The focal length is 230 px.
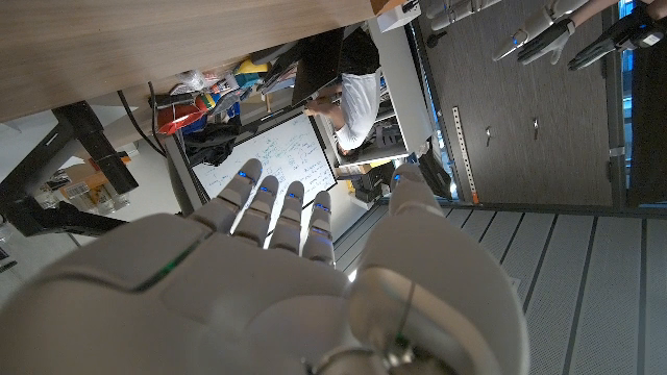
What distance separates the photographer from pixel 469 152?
1873 millimetres

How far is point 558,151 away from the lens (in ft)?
4.801

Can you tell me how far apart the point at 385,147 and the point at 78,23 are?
1988 millimetres

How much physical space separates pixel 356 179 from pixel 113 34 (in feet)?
7.292

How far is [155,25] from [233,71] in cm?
45.9

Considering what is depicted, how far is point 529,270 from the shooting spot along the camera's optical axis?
1.455 m

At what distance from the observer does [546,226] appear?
5.329 feet

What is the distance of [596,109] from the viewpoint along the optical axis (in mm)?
1270

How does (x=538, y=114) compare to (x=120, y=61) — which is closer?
(x=120, y=61)

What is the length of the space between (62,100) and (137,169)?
5.909 ft

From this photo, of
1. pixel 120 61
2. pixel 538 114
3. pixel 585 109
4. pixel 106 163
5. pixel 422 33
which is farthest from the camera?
pixel 422 33

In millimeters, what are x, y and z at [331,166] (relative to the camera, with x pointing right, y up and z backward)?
(29, 251, -2311)

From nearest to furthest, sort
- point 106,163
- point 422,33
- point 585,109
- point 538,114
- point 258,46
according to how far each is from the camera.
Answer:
point 106,163, point 258,46, point 585,109, point 538,114, point 422,33

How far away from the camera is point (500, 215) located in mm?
1891

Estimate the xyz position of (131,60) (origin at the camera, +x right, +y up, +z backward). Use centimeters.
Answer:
(-28.2, 17.5, -33.0)

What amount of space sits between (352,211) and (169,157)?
2364 mm

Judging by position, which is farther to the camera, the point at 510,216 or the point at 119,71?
the point at 510,216

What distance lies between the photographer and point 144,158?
1.789 meters

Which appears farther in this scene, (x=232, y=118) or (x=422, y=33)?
(x=422, y=33)

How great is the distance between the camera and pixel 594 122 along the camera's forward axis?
1.297m

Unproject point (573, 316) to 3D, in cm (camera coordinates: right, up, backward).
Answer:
(125.5, -58.3, -118.6)

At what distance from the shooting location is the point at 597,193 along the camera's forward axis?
142.5 cm

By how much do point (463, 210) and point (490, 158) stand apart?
21.41 inches
